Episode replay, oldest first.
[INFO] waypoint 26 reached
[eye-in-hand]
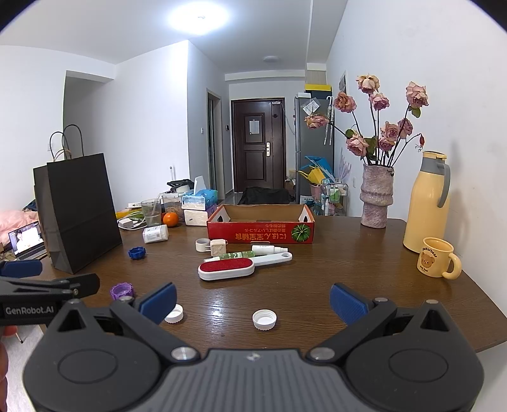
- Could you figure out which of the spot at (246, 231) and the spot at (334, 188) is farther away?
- the spot at (334, 188)
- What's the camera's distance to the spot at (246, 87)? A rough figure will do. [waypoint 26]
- 4.5 metres
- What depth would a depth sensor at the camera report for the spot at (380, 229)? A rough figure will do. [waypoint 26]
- 0.8 metres
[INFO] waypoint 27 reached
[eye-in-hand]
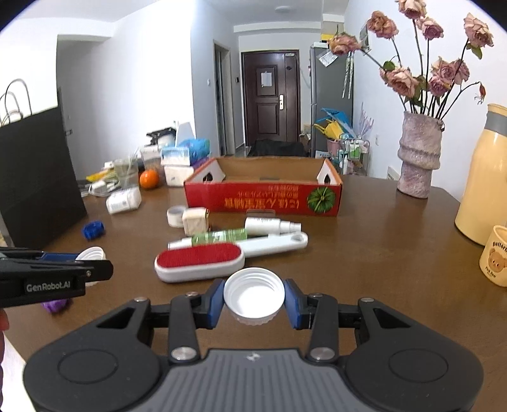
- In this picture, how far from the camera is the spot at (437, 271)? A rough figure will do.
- 0.3 metres
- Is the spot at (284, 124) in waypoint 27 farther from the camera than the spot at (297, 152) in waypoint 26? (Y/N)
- Y
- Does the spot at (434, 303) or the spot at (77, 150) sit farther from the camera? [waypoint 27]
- the spot at (77, 150)
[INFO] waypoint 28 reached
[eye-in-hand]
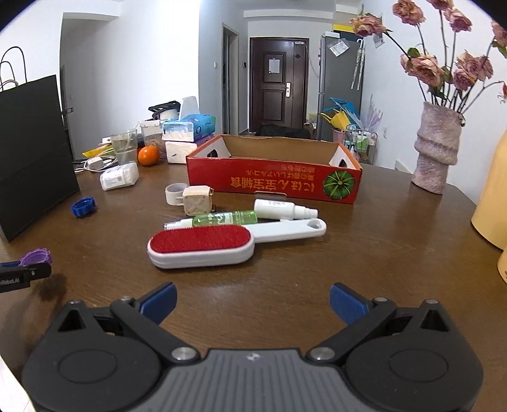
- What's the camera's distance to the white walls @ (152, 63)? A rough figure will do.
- 2.3 metres
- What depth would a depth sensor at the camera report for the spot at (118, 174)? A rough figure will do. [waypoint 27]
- 0.7 metres
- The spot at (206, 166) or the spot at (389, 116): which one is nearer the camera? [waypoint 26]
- the spot at (389, 116)
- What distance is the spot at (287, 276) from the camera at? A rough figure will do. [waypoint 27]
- 0.3 metres
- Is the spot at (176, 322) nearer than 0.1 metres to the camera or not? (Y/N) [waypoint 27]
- Y
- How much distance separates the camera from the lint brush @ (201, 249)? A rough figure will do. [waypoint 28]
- 0.3 metres
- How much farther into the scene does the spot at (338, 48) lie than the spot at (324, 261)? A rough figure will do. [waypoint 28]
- 1.9 metres
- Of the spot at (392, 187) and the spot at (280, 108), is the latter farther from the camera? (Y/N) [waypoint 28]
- Y
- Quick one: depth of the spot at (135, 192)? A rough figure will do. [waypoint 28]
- 0.5 metres
